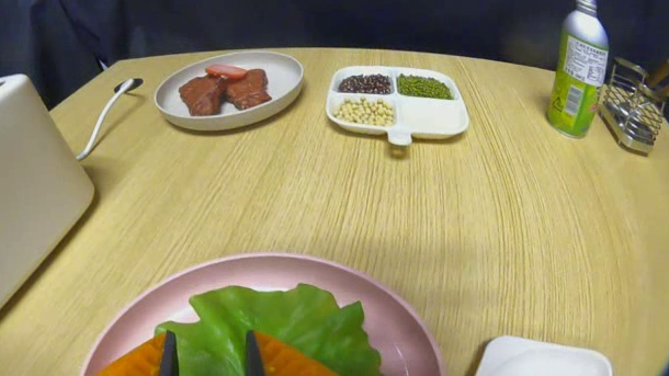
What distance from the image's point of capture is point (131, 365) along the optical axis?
9.6cm

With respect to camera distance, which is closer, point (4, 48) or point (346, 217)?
point (346, 217)

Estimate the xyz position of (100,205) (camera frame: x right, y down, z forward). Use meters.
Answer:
(-0.231, 0.021, 0.304)

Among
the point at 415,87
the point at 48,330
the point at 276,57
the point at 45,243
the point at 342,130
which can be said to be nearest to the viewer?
the point at 48,330

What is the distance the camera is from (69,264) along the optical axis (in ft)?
0.802

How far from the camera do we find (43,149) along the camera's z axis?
22.2 centimetres

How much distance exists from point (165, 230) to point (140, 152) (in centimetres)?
15.4

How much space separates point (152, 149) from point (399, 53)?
433 millimetres

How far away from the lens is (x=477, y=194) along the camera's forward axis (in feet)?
1.007

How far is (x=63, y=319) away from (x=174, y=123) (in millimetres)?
289

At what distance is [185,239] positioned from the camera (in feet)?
0.901

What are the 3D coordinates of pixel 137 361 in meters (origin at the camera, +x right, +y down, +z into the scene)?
(-0.064, 0.072, 0.100)

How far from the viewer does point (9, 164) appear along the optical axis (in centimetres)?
18.9

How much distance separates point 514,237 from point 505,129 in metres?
0.170

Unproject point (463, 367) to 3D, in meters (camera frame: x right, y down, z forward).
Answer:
(0.093, 0.124, 0.192)

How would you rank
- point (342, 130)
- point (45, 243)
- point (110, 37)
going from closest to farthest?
point (45, 243) < point (342, 130) < point (110, 37)

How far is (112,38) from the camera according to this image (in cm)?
78.7

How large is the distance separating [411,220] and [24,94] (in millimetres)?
333

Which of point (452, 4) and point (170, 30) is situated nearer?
point (452, 4)

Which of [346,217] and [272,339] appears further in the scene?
[346,217]

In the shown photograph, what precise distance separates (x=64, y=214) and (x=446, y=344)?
0.334 m

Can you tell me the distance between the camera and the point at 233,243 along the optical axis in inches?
10.71

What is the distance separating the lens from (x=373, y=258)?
0.858ft
